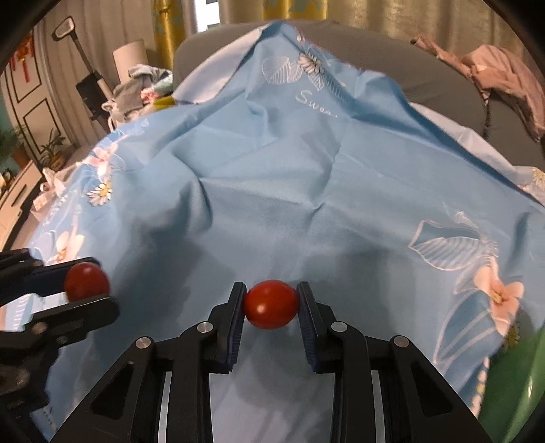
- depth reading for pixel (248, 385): 11.0 cm
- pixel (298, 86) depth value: 32.1 cm
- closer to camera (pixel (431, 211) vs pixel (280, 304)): Pixel (280, 304)
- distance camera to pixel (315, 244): 16.3 cm
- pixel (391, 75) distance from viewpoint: 25.2 cm
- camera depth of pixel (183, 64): 36.8 cm
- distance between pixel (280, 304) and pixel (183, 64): 58.5 cm
